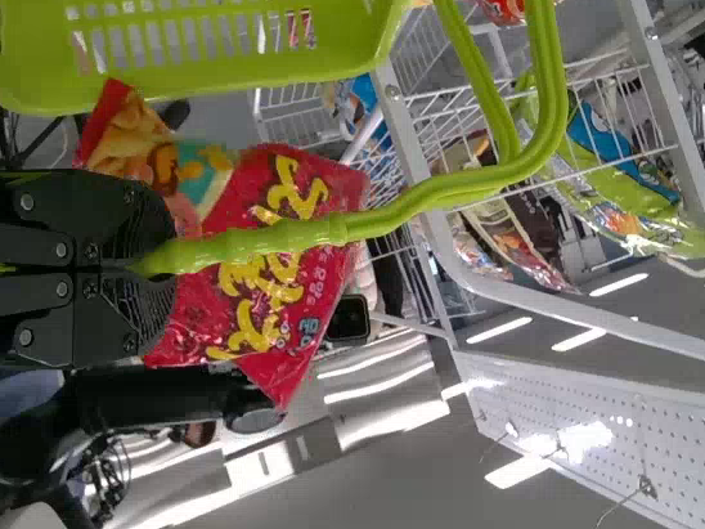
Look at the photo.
In this image, the depth of the point at x=277, y=32 is roughly 12.8 inches.
The distance between the lens and the point at x=286, y=67 is 12.8 inches.
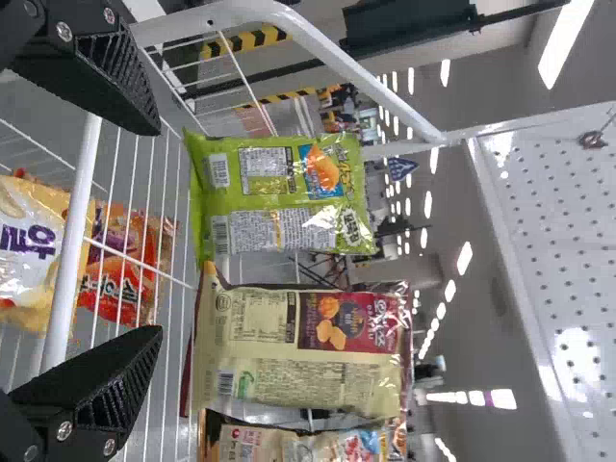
In this image, the depth of the cream-and-maroon bag at pixel x=298, y=331 is roughly 15.1 inches.
The distance between the lens and the green bag at pixel x=280, y=192 is 17.7 inches.
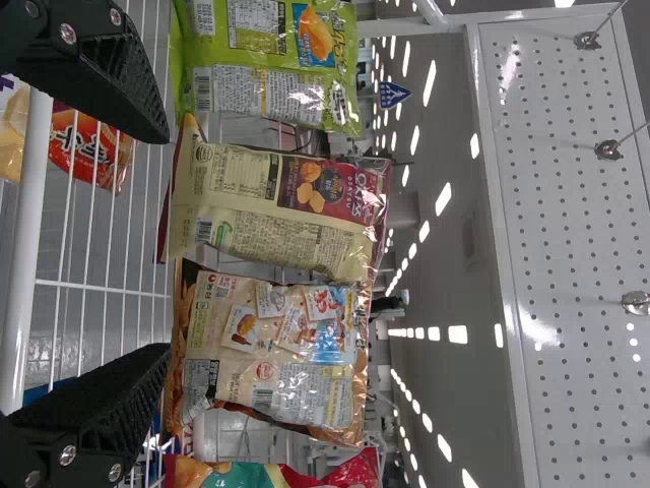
In this image, the depth of the Jagalchi bag at pixel x=335, y=470 is roughly 16.4 inches.
The distance between the lens and the point at x=136, y=442 is 4.7 inches.
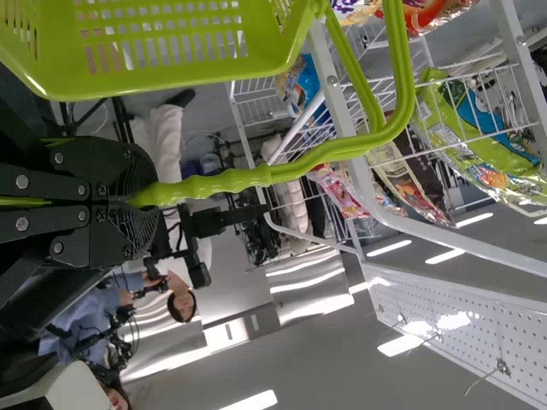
In this image, the depth of the basket handle at pixel x=226, y=182 is roughly 6.7 inches.
The distance between the lens and the point at x=231, y=37 is 12.3 inches.
